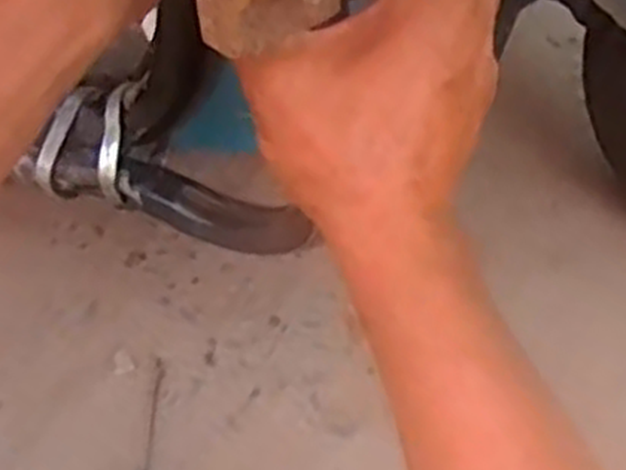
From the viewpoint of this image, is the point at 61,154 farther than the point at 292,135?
Yes

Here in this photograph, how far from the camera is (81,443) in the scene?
76.6 cm

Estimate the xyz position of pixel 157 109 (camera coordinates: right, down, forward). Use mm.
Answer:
(-85, -69, 541)

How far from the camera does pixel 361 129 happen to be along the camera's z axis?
13.36 inches

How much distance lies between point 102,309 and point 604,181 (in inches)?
19.81

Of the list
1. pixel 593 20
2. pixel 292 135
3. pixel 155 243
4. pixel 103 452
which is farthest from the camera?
pixel 155 243

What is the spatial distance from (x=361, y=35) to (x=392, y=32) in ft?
0.038

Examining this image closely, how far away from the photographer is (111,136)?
1.845 ft

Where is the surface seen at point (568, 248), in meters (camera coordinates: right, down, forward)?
(0.232, 0.012, 0.873)

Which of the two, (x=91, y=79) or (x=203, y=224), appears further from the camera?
(x=91, y=79)

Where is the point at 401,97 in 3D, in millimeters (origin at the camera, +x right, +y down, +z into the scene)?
(31, -48, 338)

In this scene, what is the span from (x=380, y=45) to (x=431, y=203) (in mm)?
59

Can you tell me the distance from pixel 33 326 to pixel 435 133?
56.3 centimetres

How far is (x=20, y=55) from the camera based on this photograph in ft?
1.061

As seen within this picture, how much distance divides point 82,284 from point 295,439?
229mm

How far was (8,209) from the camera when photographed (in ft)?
2.846

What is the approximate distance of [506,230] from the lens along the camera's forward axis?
86.4 cm

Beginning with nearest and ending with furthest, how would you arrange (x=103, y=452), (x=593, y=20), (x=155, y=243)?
1. (x=593, y=20)
2. (x=103, y=452)
3. (x=155, y=243)

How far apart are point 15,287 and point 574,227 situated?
1.624 ft

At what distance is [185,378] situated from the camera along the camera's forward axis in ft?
2.629

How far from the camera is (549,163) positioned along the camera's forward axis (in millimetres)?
983

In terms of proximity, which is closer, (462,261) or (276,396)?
(462,261)

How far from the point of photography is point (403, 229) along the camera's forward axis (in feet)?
1.102
